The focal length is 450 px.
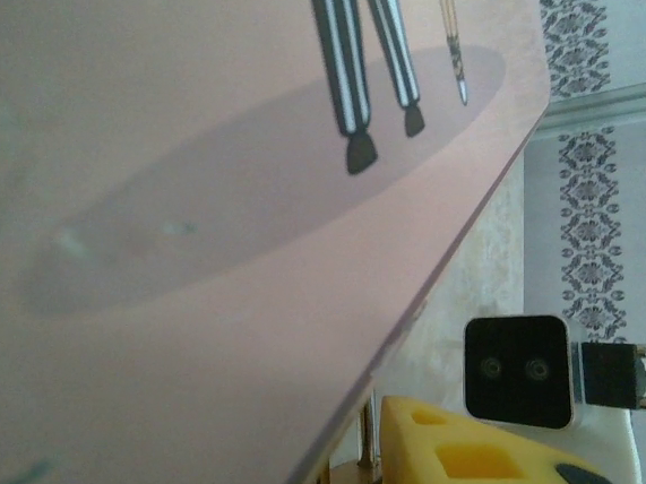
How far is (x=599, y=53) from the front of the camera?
1.860ft

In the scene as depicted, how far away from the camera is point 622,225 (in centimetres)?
59.1

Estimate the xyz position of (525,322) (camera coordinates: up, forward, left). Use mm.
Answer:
(-32, 174, -79)

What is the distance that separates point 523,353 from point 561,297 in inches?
19.60

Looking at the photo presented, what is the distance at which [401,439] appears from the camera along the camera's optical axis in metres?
0.072

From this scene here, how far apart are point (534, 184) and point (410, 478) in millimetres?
689

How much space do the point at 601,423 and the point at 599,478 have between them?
0.112 meters

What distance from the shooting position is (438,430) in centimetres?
7.3

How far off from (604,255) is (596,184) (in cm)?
10.3

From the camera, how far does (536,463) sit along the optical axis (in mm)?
64

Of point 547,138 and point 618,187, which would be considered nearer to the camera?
point 618,187

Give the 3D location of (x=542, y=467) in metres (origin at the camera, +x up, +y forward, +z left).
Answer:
(-0.032, 0.062, -0.031)

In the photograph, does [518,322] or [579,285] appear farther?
[579,285]

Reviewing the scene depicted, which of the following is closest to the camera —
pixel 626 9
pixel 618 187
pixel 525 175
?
pixel 626 9

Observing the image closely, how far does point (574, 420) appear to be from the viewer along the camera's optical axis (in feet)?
0.488

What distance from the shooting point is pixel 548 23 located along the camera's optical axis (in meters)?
0.531

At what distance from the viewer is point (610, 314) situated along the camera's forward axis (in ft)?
1.854

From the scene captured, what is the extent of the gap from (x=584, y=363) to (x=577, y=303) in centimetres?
49.3

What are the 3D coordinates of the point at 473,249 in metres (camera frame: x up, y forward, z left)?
(-0.006, 0.379, -0.128)

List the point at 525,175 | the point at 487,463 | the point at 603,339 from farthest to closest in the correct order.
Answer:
the point at 525,175
the point at 603,339
the point at 487,463

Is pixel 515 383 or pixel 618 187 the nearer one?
pixel 515 383

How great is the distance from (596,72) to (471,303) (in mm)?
434

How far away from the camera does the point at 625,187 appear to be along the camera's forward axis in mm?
604
